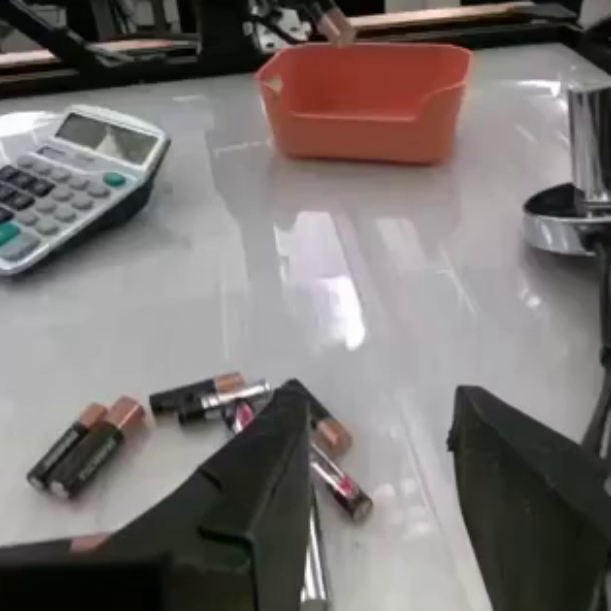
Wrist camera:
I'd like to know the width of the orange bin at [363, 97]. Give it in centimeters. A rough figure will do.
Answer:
14
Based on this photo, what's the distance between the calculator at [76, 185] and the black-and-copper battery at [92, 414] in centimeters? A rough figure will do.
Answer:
23
